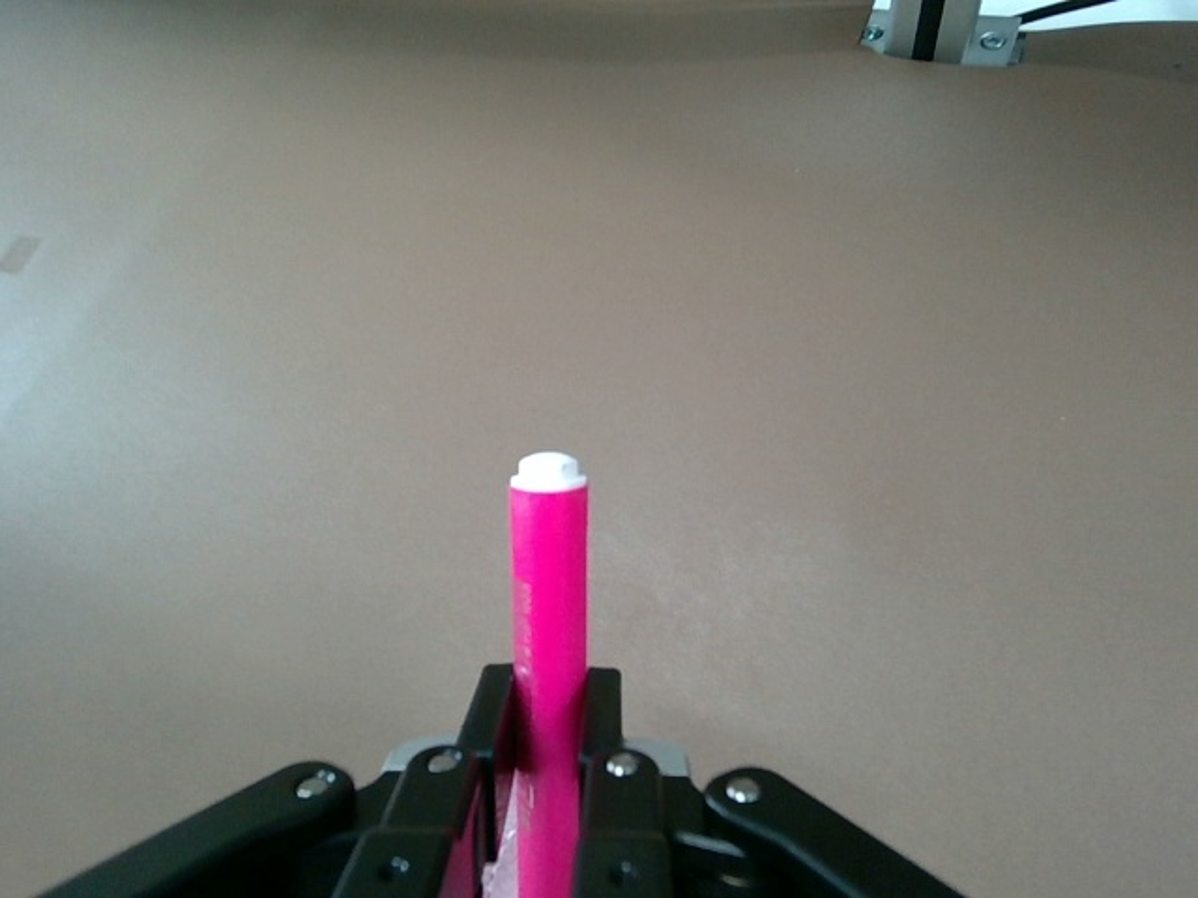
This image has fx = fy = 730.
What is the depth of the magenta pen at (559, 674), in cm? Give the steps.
Actual size ~ 1.5 cm
Edges: (513, 674), (586, 674)
Size in pixels = 586 - 513 = 73 px
Distance from the camera = focal length * actual size / size in pixels = 730 * 1.5 / 73 = 15.0 cm
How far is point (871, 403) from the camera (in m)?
0.31
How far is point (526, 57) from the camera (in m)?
0.45
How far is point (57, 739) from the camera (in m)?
0.32
